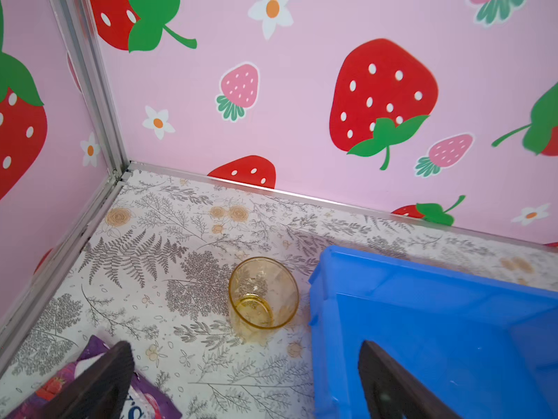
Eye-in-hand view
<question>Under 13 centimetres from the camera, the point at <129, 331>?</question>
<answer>No</answer>
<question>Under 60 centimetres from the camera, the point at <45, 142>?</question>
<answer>Yes</answer>
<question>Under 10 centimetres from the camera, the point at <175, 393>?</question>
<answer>No</answer>
